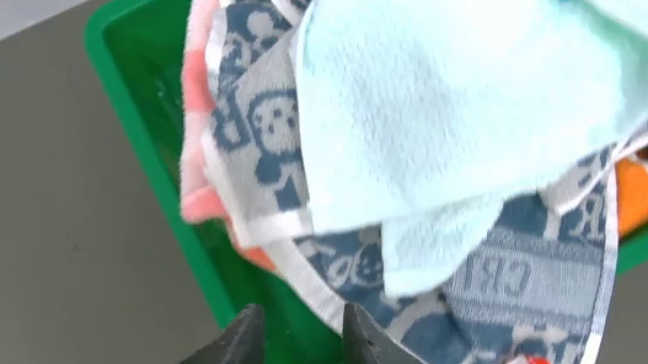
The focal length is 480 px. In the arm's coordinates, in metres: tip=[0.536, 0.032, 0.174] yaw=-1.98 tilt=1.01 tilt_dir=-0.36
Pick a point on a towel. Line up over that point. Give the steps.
Towel: pixel (430, 112)
Where the gripper would land: (319, 314)
Gap right in the picture ≈ 0.045 m
Gap up in the picture ≈ 0.075 m
Picture right, in the arm's axes = (cos(yaw), sin(yaw)) = (cos(-1.98), sin(-1.98)) = (-0.398, -0.917)
Picture up, in the arm's axes = (-sin(yaw), cos(yaw)) = (0.917, -0.398)
Move = gap right × picture right + gap up × picture up = 0.045 × (-0.398, -0.917) + 0.075 × (0.917, -0.398) = (0.051, -0.071) m
Goal = tip + move = (0.536, 0.032) + (0.051, -0.071) = (0.587, -0.039) m
Length of the move = √(0.051² + (-0.071)²) = 0.087 m
Lined up to begin with (within 0.02 m)? 0.087 ≥ 0.02, so no
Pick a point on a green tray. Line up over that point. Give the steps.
Green tray: pixel (135, 32)
Where the gripper would land: (319, 314)
Gap right in the picture ≈ -0.103 m
Gap up in the picture ≈ 0.153 m
Picture right, in the arm's axes = (cos(yaw), sin(yaw)) = (cos(-1.98), sin(-1.98)) = (-0.398, -0.917)
Picture up, in the arm's axes = (-sin(yaw), cos(yaw)) = (0.917, -0.398)
Move = gap right × picture right + gap up × picture up = -0.103 × (-0.398, -0.917) + 0.153 × (0.917, -0.398) = (0.181, 0.034) m
Goal = tip + move = (0.536, 0.032) + (0.181, 0.034) = (0.717, 0.066) m
Length of the move = √(0.181² + 0.034²) = 0.184 m
Lined up to begin with (within 0.02 m)? 0.184 ≥ 0.02, so no
